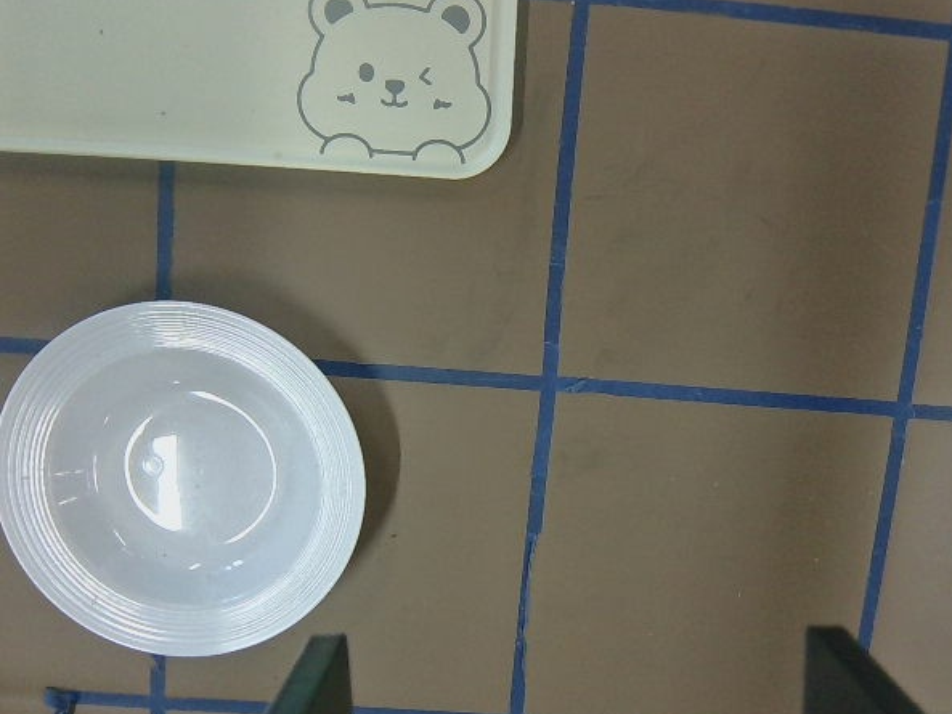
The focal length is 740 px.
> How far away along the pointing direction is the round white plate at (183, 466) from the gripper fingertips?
The round white plate at (183, 466) lies ahead of the gripper tips, along the gripper axis, by 318 mm.
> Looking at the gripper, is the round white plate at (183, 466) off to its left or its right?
To reach the round white plate at (183, 466), the hand has to go left.
